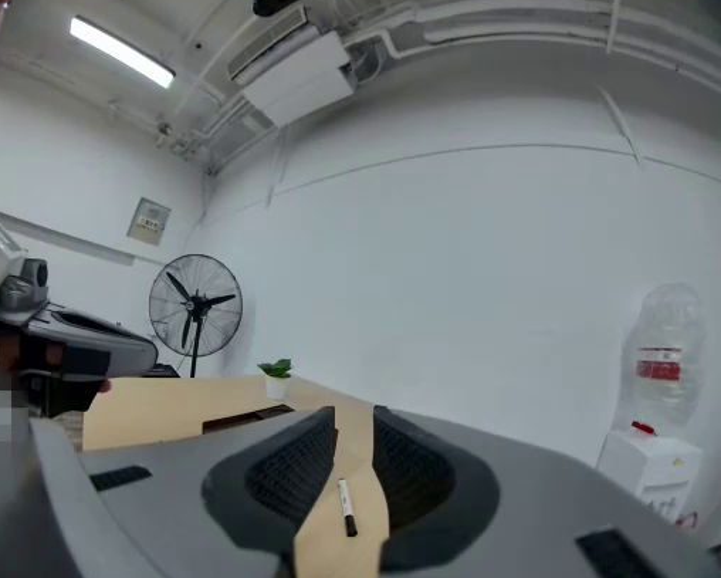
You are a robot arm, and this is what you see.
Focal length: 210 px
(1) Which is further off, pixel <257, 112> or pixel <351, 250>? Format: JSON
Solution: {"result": "pixel <257, 112>"}
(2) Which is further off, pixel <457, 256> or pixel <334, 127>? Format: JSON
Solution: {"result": "pixel <334, 127>"}
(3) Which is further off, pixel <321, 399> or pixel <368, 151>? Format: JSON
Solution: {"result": "pixel <368, 151>"}
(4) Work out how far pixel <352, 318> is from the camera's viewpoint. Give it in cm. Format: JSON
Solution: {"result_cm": 107.0}
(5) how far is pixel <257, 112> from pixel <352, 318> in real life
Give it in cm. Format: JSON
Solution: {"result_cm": 238.9}
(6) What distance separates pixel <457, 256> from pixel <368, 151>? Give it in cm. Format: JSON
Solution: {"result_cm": 97.1}
